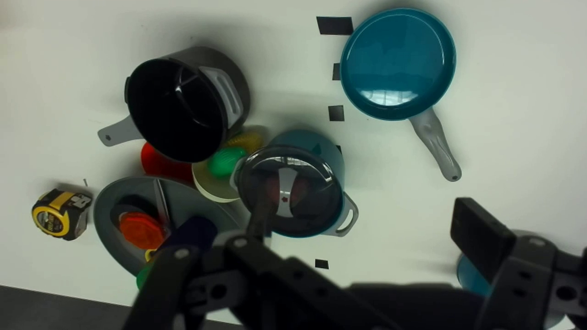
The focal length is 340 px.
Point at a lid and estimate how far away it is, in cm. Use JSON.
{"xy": [288, 184], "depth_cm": 34.9}
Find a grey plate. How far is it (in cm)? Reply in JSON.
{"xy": [188, 204], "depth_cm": 49.4}
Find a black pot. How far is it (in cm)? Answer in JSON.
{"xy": [186, 88], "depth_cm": 41.3}
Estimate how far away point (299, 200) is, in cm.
36.4
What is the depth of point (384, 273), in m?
0.515
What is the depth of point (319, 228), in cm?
38.4
